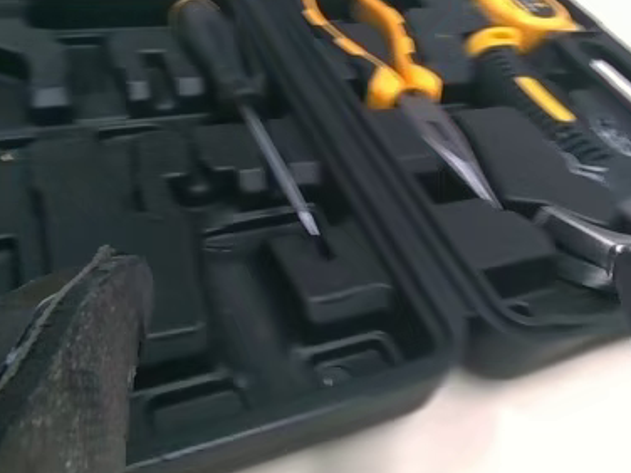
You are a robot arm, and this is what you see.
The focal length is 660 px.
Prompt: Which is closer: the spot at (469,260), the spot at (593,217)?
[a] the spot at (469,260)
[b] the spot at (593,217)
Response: a

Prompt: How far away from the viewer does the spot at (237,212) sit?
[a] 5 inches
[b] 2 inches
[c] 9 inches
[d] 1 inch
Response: c

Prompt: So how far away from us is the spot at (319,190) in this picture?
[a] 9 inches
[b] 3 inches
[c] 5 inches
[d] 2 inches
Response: a

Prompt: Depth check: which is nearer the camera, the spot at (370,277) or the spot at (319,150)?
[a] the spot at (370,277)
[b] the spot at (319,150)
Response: a

